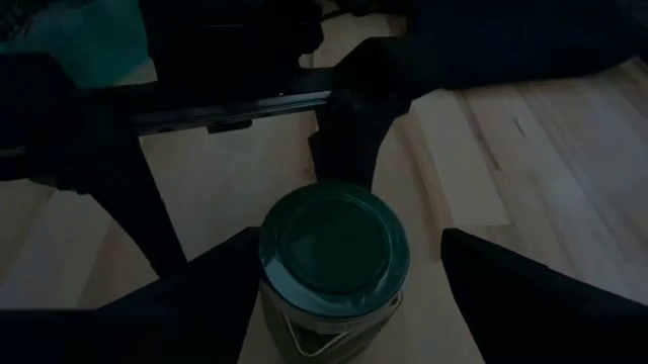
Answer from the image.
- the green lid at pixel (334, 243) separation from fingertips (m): 0.014
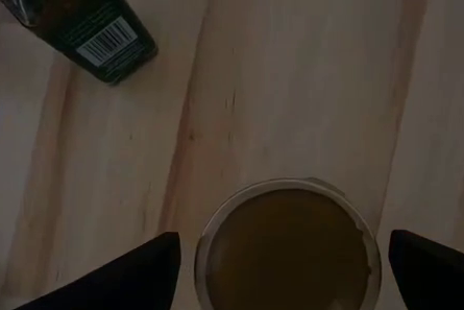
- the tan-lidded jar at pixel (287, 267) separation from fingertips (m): 0.012
